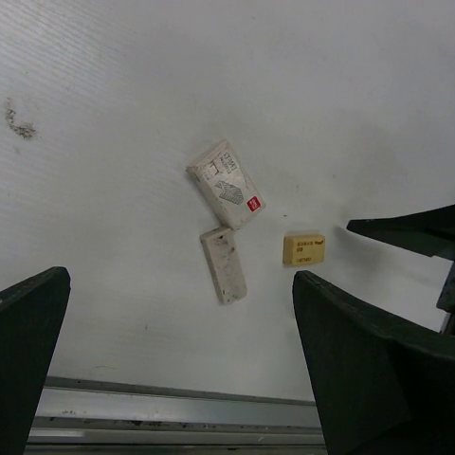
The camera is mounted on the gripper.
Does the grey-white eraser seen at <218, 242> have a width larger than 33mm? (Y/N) N
